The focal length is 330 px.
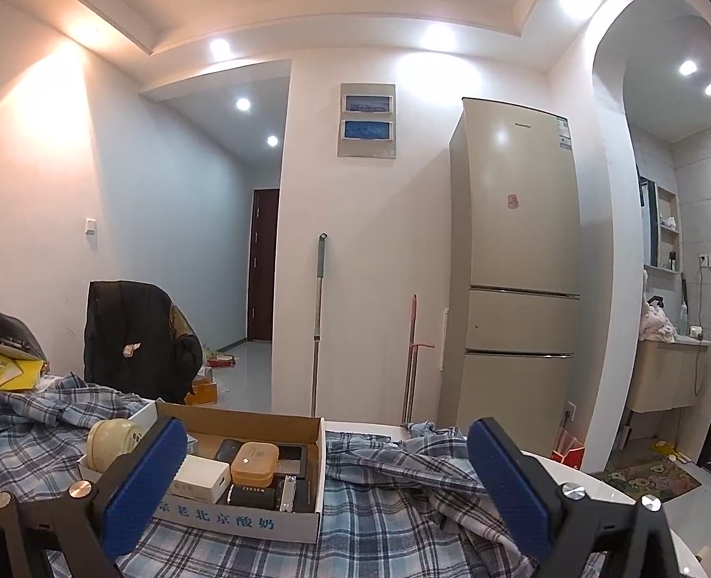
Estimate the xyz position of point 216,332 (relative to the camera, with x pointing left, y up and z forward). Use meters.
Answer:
(1.602, -0.483, 3.584)

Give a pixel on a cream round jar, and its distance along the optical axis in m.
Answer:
(113, 443), 0.217 m

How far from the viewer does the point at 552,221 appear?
1192 mm

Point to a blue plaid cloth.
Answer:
(359,566)

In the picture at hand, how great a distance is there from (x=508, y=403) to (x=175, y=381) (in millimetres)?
1530

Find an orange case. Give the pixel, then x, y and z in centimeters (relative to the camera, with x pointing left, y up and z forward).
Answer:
[255, 459], at (9.7, -16.8, 28.7)

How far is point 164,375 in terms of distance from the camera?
4.432 feet

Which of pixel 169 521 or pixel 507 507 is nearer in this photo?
pixel 507 507

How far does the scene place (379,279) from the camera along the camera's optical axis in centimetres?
175.0

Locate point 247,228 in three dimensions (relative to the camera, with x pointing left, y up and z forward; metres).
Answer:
(1.492, 0.865, 4.456)

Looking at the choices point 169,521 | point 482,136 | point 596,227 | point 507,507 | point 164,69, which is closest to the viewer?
point 507,507

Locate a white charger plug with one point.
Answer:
[199, 478]

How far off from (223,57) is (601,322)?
2754 mm

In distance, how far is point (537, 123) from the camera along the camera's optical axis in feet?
3.88

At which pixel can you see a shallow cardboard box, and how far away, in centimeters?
[244,523], 21.1 centimeters

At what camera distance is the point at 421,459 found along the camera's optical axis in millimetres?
322

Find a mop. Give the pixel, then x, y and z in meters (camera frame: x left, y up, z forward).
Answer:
[318,328], at (0.198, -0.209, 1.752)

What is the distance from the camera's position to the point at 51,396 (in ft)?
1.09

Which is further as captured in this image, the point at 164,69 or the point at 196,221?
the point at 196,221

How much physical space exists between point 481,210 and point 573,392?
1.11 m

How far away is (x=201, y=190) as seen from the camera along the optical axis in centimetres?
312.2

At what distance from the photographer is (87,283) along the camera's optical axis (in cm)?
164.6

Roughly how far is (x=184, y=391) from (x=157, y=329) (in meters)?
0.36
